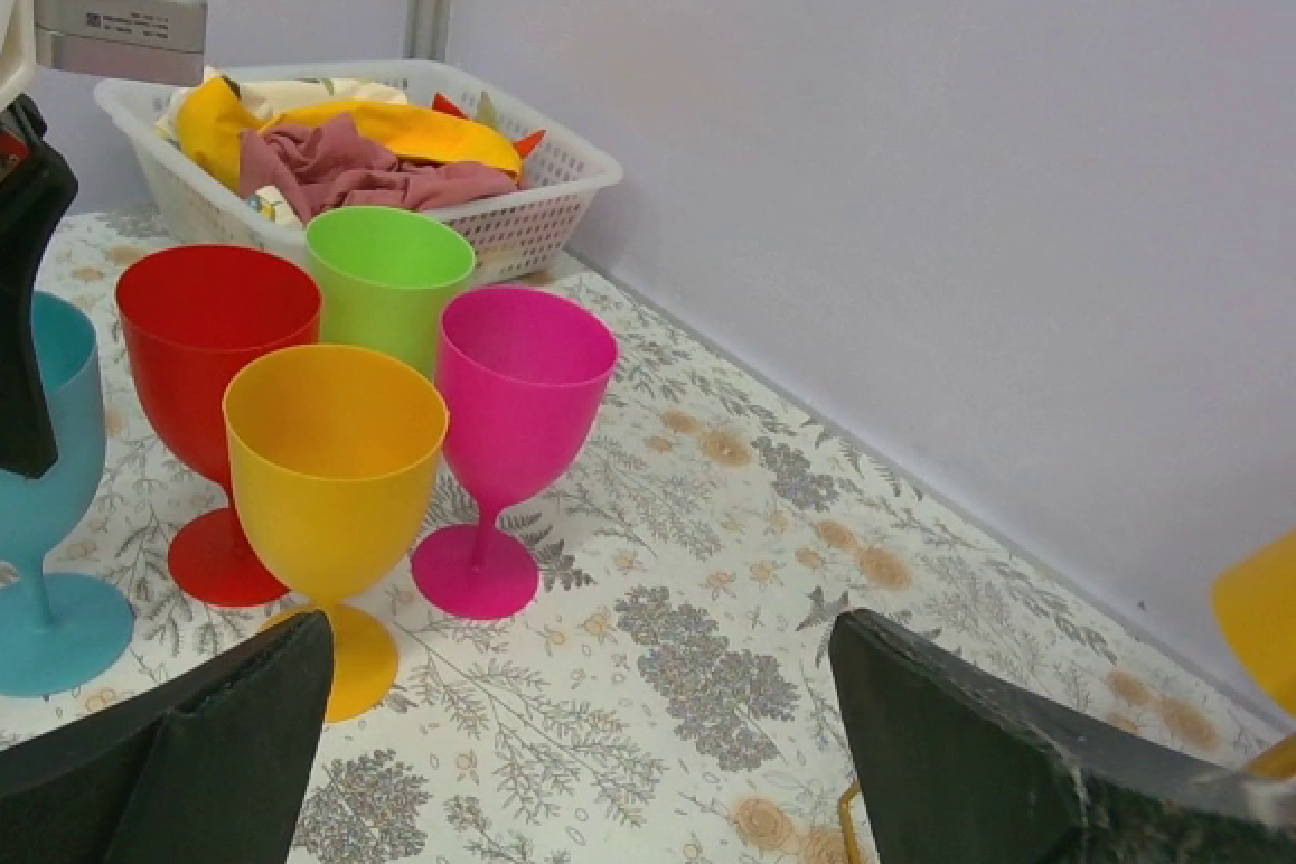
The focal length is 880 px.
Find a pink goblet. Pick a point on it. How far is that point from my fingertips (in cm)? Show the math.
Where the fingertips would meet: pixel (583, 628), depth ≈ 14.9 cm
Pink goblet: pixel (538, 334), depth ≈ 44.7 cm
Ahead = object depth − fingertip depth = 44.7 − 14.9 = 29.8 cm
Right of the fingertips ≈ -2.4 cm
Down from the fingertips ≈ -11.2 cm
Straight-line distance = √(ahead² + right² + down²) = √(29.8² + (-2.4)² + (-11.2)²) = 31.9 cm
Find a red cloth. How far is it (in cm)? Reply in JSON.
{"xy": [327, 166], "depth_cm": 61.8}
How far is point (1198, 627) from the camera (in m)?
0.628
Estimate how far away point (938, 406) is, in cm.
69.4
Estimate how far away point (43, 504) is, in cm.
33.2
